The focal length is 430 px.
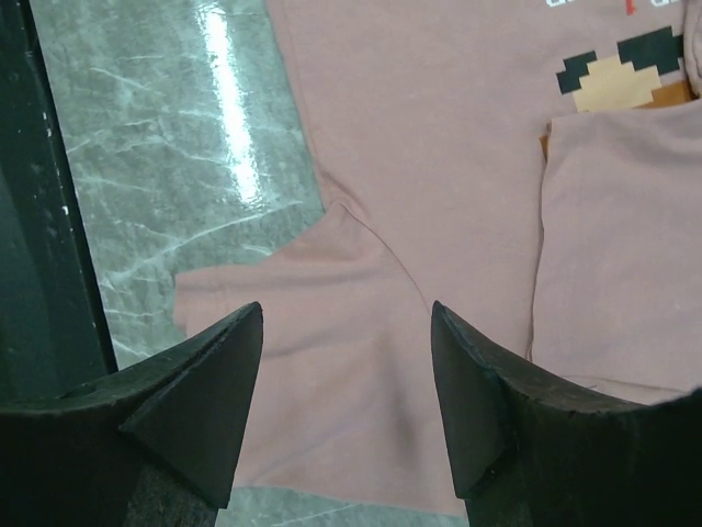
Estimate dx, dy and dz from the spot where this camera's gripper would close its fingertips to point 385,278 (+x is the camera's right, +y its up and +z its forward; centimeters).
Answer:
(2.2, 0.7, 13.4)

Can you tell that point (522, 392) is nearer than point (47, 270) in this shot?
Yes

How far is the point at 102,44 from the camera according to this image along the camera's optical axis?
28.1 centimetres

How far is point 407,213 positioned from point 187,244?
147mm

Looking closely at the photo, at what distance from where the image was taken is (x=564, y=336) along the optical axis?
0.28m

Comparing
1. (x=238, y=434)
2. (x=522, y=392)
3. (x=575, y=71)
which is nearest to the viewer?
(x=522, y=392)

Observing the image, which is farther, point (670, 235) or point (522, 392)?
point (670, 235)

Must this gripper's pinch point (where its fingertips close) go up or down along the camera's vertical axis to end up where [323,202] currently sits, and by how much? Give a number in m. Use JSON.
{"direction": "up", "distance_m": 0.057}

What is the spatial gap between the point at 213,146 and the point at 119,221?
0.266ft

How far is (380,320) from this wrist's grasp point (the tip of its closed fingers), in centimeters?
13.9

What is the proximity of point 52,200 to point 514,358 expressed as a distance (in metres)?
0.31

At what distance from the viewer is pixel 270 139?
0.921 feet

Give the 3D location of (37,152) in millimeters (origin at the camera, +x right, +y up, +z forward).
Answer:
(-215, 73, 285)

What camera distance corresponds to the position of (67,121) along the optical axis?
0.28m

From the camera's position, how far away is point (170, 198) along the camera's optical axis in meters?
0.28

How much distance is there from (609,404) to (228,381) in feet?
0.28

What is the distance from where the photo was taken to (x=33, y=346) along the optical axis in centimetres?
29.2

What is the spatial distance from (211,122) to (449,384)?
240 millimetres

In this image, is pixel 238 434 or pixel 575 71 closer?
pixel 238 434

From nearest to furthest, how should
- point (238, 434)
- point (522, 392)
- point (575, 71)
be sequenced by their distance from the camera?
point (522, 392) → point (238, 434) → point (575, 71)

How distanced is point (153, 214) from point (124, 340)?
0.09m

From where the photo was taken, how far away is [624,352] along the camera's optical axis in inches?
10.95

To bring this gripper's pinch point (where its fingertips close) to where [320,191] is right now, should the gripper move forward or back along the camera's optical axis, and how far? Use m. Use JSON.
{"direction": "forward", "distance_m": 0.132}

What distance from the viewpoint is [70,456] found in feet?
0.18

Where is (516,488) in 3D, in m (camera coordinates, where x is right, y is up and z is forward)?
(0.025, -0.036, 0.069)

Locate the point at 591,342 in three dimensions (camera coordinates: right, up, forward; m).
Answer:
(0.151, -0.052, 0.278)

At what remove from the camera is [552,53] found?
0.27 m
